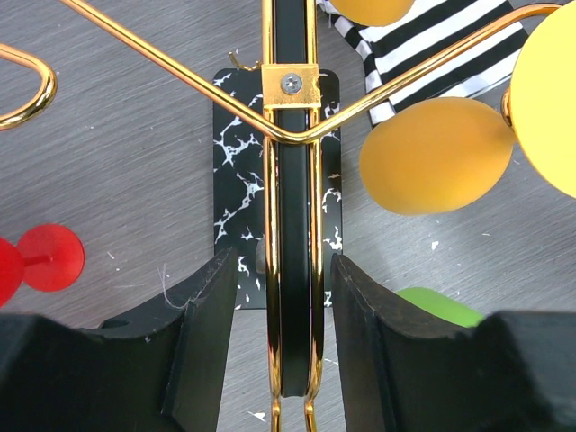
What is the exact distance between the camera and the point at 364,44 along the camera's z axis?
15.60 inches

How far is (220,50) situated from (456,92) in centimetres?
27.6

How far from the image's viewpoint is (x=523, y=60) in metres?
0.124

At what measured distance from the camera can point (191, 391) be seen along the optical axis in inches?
3.12

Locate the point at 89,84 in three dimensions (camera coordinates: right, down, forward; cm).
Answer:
(-22.3, -15.0, 39.2)

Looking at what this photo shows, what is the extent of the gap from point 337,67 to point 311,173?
0.330 m

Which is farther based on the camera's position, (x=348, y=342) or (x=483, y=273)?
(x=483, y=273)

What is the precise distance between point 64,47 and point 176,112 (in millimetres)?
145

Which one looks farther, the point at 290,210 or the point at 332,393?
the point at 332,393

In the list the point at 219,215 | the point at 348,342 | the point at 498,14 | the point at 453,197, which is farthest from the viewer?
the point at 498,14

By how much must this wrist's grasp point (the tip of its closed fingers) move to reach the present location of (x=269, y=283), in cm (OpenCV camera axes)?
(-0.4, 0.7, -2.2)

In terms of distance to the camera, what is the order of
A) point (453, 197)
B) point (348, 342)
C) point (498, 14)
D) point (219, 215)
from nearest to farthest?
point (348, 342)
point (453, 197)
point (219, 215)
point (498, 14)

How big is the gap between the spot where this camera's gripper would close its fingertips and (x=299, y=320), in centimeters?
3.0

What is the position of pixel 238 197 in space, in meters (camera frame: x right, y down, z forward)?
(-0.054, -0.022, 0.381)

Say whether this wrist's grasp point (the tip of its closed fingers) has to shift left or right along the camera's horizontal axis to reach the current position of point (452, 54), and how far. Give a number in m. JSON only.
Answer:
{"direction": "right", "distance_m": 0.062}

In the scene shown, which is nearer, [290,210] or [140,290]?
[290,210]

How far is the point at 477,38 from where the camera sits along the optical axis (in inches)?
5.04

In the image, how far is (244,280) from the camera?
0.379m

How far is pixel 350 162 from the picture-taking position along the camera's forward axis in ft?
1.338

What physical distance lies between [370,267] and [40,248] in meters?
0.368

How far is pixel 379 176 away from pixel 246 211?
170mm

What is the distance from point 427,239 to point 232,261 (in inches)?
12.89

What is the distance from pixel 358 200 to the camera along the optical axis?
16.05 inches

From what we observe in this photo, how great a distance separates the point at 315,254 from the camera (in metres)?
0.125

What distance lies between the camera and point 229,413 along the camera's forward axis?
39.3 cm

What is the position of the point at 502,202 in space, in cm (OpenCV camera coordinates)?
(25.7, -1.9, 41.8)

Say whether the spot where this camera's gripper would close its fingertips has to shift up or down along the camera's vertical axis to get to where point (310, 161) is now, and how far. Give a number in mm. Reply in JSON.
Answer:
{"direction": "up", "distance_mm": 37}
